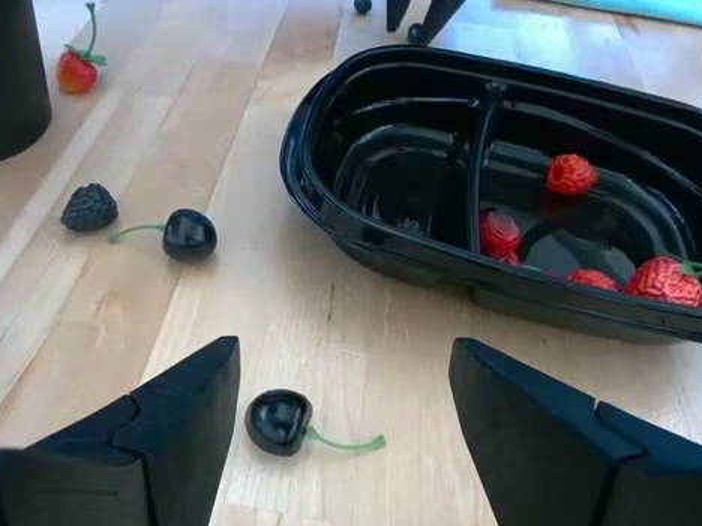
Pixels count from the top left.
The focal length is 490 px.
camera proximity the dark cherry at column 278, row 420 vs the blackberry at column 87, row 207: the dark cherry
